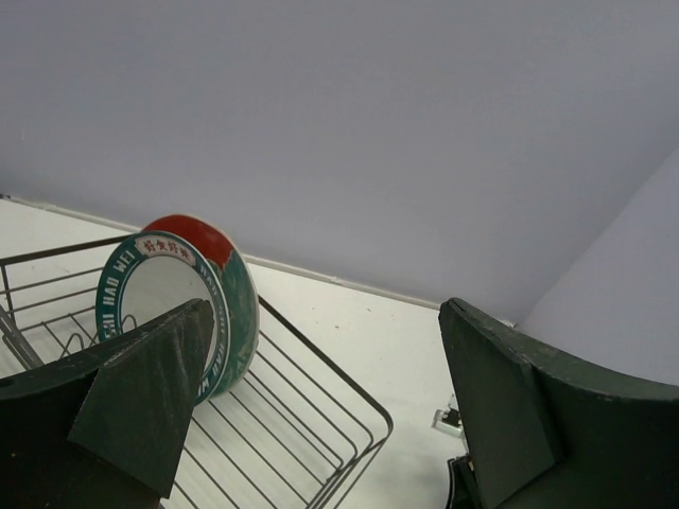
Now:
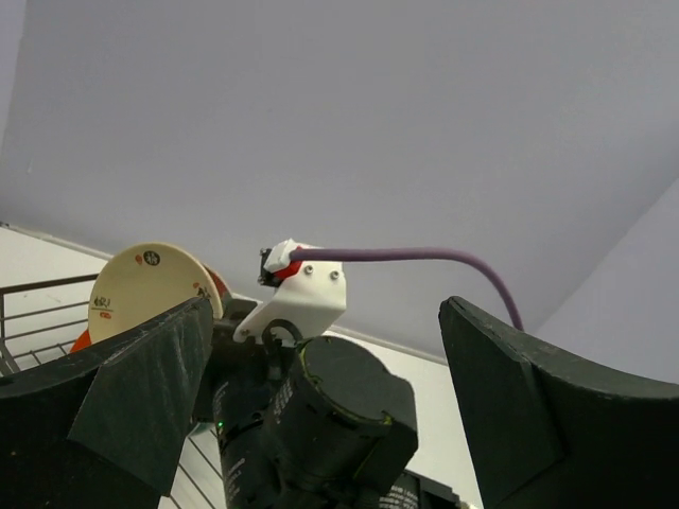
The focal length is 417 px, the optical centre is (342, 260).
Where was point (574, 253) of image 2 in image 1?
[600, 194]
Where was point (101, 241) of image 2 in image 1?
[105, 208]
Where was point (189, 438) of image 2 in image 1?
[208, 401]
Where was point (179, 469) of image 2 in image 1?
[200, 431]
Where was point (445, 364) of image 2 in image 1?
hidden
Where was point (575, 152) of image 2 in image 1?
[603, 81]
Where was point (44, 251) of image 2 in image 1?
[47, 221]
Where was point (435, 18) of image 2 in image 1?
out of view
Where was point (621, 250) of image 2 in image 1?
[652, 188]
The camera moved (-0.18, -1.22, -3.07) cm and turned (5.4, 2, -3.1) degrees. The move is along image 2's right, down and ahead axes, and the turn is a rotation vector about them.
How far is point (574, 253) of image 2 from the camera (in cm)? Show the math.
In image 1: (600, 194)
Lens distortion: small
Without the rotation = (600, 194) rotated by (-5.4, -2, 3.1) degrees = (580, 248)
Disparity in x = 580 - 574 = 6 px, too small to triangulate
Depth by eye ~ 97.2 cm
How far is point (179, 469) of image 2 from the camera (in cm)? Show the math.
In image 1: (200, 431)
Lens distortion: small
Without the rotation = (200, 431) rotated by (-5.4, -2, 3.1) degrees = (166, 473)
Disparity in x = 166 - 179 = -13 px
Pixels from centre = 166 - 342 = -176 px
Depth = (focal length * move right - pixels from centre * move ahead) / disparity = (417 * (-0.18) - (-176) * (-3.07)) / (-13) = (-75.06 - 540.32) / (-13) = -615.38 / (-13) = 47.3 cm
